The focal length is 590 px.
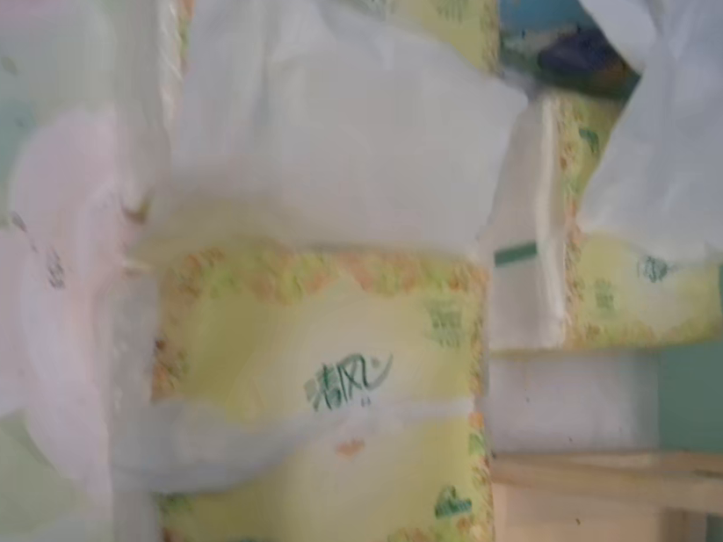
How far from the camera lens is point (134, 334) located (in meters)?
0.144

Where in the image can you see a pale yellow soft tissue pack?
[324,430]

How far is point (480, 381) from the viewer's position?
0.218m

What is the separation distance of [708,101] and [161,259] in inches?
8.66

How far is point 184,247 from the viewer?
16.5 cm

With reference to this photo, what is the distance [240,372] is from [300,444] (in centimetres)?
2.7

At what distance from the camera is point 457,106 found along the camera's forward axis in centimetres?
21.4

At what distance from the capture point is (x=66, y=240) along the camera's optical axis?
0.173m

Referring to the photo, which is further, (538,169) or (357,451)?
(538,169)

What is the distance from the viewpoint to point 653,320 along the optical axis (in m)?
0.279

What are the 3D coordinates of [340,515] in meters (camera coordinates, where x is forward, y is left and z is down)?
(0.174, 0.007, 0.070)

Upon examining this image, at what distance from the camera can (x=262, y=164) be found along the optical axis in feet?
0.550

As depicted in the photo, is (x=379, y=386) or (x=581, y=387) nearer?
(x=379, y=386)

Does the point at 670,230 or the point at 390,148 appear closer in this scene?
the point at 390,148

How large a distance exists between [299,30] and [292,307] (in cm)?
6.9

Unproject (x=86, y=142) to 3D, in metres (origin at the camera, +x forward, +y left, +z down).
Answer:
(0.182, 0.086, -0.037)

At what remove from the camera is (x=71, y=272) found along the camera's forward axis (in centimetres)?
17.2

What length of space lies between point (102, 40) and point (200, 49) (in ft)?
0.186
